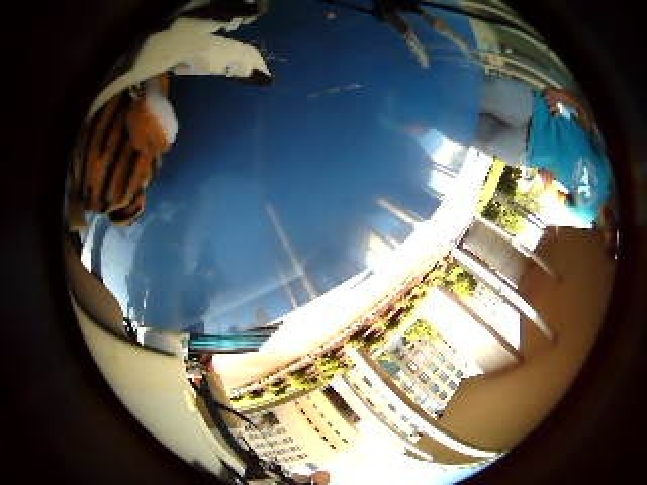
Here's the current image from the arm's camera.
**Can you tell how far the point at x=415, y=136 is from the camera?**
~19.4 cm

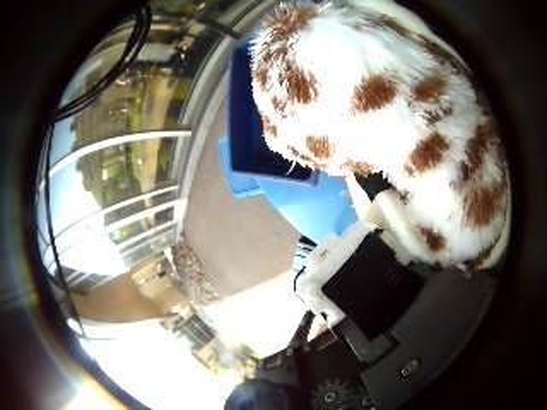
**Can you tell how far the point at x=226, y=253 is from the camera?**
~226.6 cm

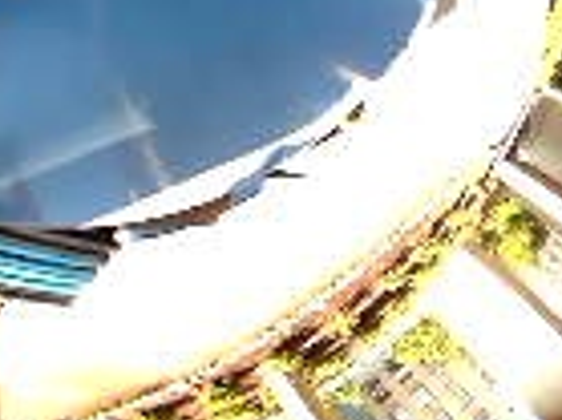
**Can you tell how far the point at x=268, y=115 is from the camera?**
~37.2 cm

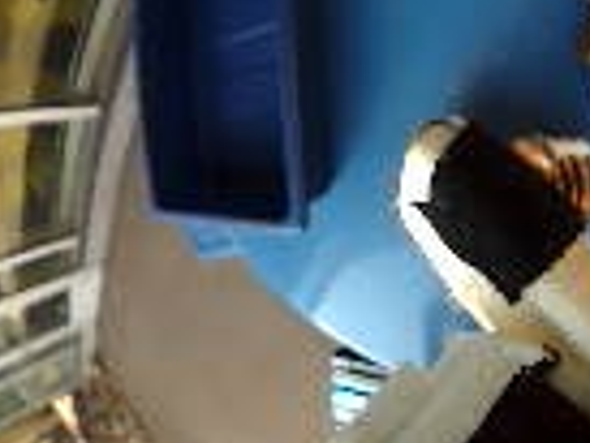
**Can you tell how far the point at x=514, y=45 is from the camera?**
~23.0 cm

